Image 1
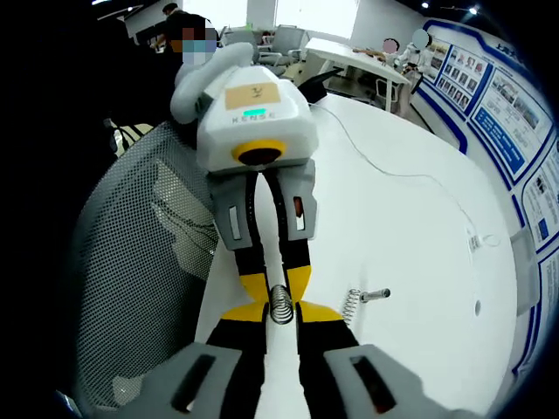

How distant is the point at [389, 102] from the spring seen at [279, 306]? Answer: roughly 223.2 cm
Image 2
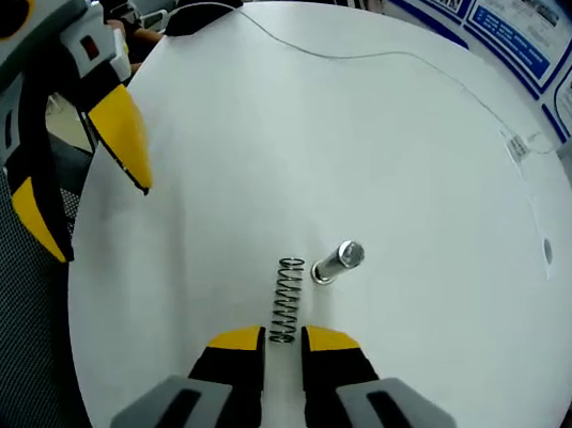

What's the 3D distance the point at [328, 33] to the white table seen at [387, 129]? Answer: roughly 24.6 cm
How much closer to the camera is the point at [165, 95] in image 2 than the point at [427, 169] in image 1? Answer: 19.3 cm
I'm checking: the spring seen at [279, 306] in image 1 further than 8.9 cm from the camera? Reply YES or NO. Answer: YES
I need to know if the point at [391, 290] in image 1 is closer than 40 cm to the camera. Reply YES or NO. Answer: YES
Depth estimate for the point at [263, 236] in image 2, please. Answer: roughly 14.9 cm
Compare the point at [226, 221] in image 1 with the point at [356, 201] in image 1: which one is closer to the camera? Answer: the point at [226, 221] in image 1
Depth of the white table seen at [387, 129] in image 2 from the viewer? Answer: roughly 19.6 cm
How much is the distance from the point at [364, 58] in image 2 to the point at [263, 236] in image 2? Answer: roughly 29.5 cm
